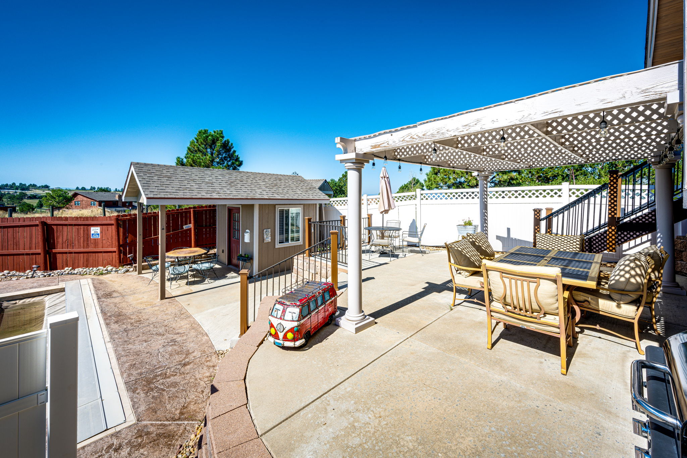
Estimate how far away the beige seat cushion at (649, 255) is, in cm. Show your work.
Edges: (644, 248), (661, 277)
Physical size ≈ 38.4 cm
Size in the image = sqrt((661 - 644)^2 + (277 - 248)^2) = 34 px
Focal length ≈ 290 px
Distance = focal length * physical size / size in the image = 290 * 38.4 / 34 = 327.5 cm
